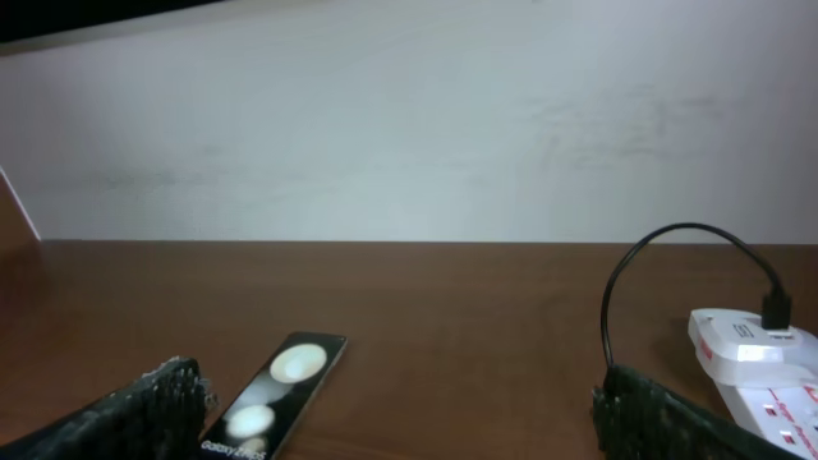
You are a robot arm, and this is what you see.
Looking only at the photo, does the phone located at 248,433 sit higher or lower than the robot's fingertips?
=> Lower.
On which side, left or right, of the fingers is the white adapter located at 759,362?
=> Right.
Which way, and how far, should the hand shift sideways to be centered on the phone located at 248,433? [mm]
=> Left by 131 mm.
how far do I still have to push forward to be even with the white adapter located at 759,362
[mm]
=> 158 mm.
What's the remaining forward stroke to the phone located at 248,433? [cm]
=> 16.7 cm.
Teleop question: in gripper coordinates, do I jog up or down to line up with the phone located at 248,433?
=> Down.
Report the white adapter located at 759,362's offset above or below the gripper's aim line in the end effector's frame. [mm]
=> Down by 138 mm.
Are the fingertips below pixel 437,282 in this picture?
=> Yes.
